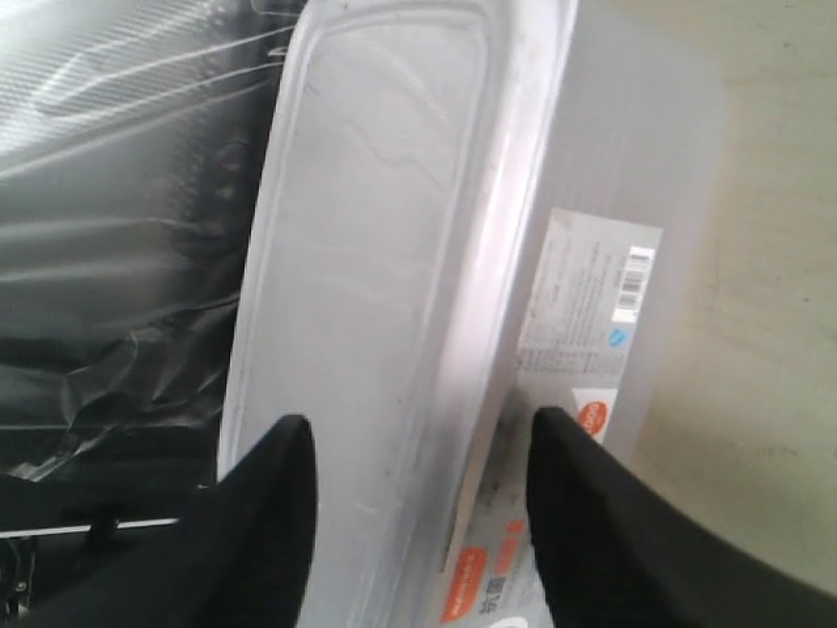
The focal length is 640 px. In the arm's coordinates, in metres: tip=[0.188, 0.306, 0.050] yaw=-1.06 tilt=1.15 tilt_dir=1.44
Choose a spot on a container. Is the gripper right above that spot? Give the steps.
Container: pixel (379, 287)
Going straight down, the gripper lands at: (436, 467)
Offset right in the picture ≈ -0.021 m
Offset up in the picture ≈ 0.038 m
Picture right, in the arm's axes = (cos(yaw), sin(yaw)) = (cos(-1.06), sin(-1.06)) = (0.489, -0.872)
Picture up, in the arm's axes = (-sin(yaw), cos(yaw)) = (0.872, 0.489)
Move = offset right × picture right + offset up × picture up = -0.021 × (0.489, -0.872) + 0.038 × (0.872, 0.489) = (0.023, 0.037) m
Target = tip + move = (0.188, 0.306) + (0.023, 0.037) = (0.211, 0.343) m
Distance to move = √(0.023² + 0.037²) = 0.044 m
Lined up (within 0.02 m)? 0.044 ≥ 0.02, so no
